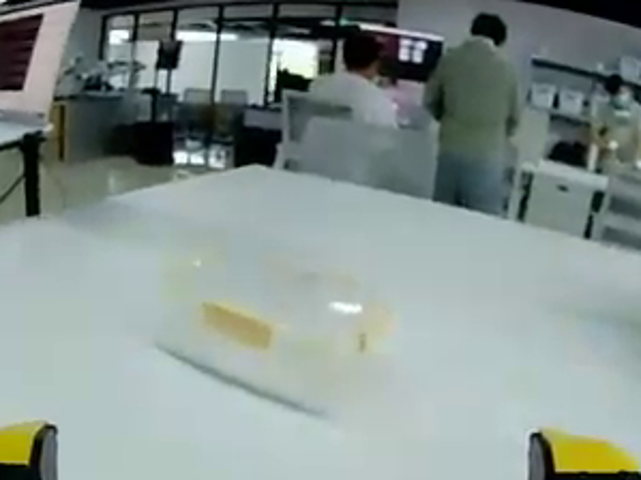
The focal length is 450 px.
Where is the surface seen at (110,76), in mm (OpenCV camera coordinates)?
(-2766, -2200, 5311)

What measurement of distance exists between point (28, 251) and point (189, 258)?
23.6cm

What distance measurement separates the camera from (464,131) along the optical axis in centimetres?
232.9

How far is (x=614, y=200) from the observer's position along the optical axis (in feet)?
8.64

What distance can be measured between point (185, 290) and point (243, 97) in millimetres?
5569

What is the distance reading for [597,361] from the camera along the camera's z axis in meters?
0.45

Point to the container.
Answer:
(281, 313)

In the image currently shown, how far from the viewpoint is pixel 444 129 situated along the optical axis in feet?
7.84

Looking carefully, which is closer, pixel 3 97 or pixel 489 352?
pixel 489 352

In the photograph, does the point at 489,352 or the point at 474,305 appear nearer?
the point at 489,352

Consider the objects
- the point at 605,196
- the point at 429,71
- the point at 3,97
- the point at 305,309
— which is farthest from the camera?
the point at 429,71

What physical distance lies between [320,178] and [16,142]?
2.663 feet

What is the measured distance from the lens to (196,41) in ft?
18.93

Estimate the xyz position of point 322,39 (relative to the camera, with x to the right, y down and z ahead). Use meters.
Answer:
(0.062, -2.668, 5.649)

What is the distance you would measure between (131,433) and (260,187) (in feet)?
2.74

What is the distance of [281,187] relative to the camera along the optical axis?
3.610 ft

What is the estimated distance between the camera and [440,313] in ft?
1.75

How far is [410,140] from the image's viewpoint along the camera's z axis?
1.55 m
